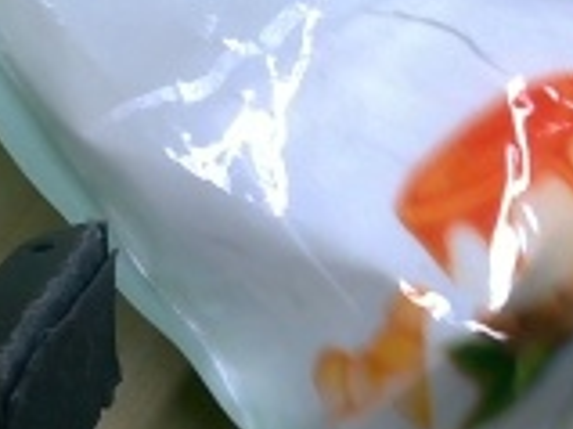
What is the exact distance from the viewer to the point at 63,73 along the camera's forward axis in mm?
94

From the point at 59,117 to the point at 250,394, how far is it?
0.040 meters

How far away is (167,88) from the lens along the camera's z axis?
0.304 feet

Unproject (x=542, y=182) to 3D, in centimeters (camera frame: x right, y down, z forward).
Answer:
(3.0, -0.4, 9.2)

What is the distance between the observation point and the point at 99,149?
0.301 feet

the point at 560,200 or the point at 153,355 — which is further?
the point at 153,355

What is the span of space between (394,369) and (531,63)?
0.152 feet

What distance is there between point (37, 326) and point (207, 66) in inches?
1.48

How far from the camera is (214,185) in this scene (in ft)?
0.292

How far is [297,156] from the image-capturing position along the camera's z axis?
3.54 inches

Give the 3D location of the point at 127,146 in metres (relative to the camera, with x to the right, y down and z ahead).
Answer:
(-0.018, -0.008, 0.091)

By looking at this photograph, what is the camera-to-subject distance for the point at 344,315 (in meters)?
0.087

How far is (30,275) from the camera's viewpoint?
80 millimetres

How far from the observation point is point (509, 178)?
0.091 meters

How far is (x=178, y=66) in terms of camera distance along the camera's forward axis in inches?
3.68

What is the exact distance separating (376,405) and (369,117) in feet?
0.109

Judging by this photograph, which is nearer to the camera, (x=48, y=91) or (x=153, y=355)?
(x=48, y=91)

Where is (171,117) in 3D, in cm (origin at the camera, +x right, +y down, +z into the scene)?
(-1.3, -1.1, 9.1)
